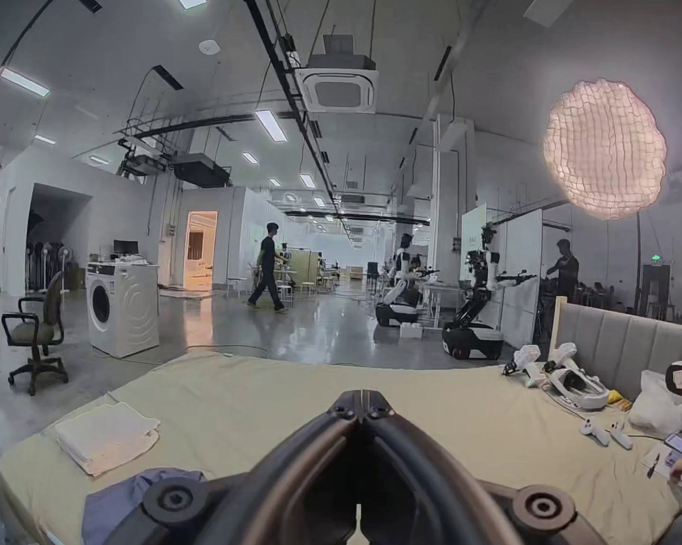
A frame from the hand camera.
Q: Estimate depth: the spot at column 344, row 164. [meters]
A: Around 8.96 meters.
Q: depth from camera for the spot at column 250, row 392
[meters]
A: 0.86 meters, roughly.
Q: is the spot at column 298, row 78 further away than 4 meters from cam
Answer yes or no.
A: no
